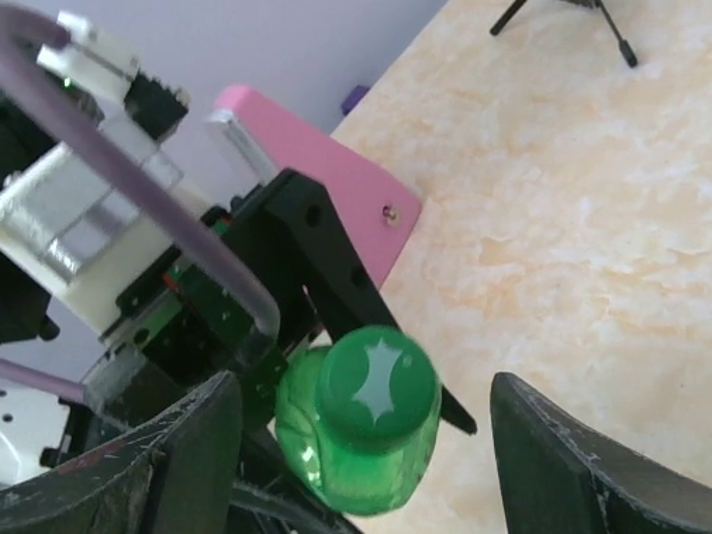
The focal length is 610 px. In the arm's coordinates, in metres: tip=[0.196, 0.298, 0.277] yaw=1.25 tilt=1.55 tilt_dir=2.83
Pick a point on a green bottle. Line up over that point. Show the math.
Green bottle: pixel (359, 386)
Where the gripper would land: (366, 382)
Error right in the picture ~ -0.002 m
Error up in the picture ~ -0.001 m
Picture right, in the arm's axes = (cos(yaw), sin(yaw)) = (cos(1.25), sin(1.25)) = (0.315, 0.949)
Picture up, in the arm's axes = (-sin(yaw), cos(yaw)) = (-0.949, 0.315)
Move = error right * picture right + error up * picture up = -0.002 * (0.315, 0.949) + (-0.001) * (-0.949, 0.315) = (0.000, -0.002) m
Goal = tip + move = (0.196, 0.298) + (0.000, -0.002) = (0.196, 0.296) m
Length of the move = sqrt(0.000**2 + (-0.002)**2) = 0.002 m
Lined up already (within 0.02 m)? 0.002 < 0.02, so yes
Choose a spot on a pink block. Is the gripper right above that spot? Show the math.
Pink block: pixel (376, 203)
Where the gripper would land: (366, 382)
Error right in the picture ~ -0.126 m
Error up in the picture ~ 0.328 m
Picture right, in the arm's axes = (cos(yaw), sin(yaw)) = (cos(1.25), sin(1.25)) = (0.315, 0.949)
Picture up, in the arm's axes = (-sin(yaw), cos(yaw)) = (-0.949, 0.315)
Move = error right * picture right + error up * picture up = -0.126 * (0.315, 0.949) + 0.328 * (-0.949, 0.315) = (-0.351, -0.016) m
Goal = tip + move = (0.196, 0.298) + (-0.351, -0.016) = (-0.155, 0.282) m
Length of the move = sqrt((-0.351)**2 + (-0.016)**2) = 0.351 m
Lined up (within 0.02 m)? 0.351 >= 0.02, so no
